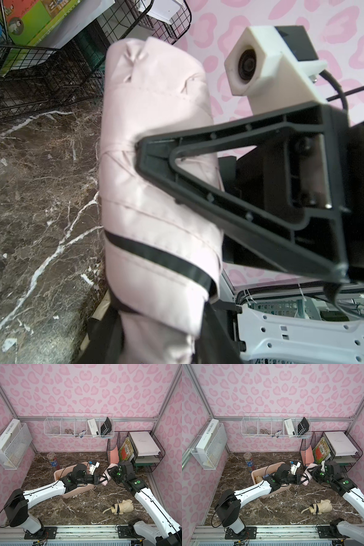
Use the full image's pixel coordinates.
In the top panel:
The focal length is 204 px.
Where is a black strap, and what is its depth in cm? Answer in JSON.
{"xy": [159, 258], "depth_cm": 7.3}
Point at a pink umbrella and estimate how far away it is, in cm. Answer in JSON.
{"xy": [153, 202], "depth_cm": 7.8}
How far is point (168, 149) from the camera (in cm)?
8.3
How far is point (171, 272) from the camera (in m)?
0.072
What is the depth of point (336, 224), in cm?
7.3
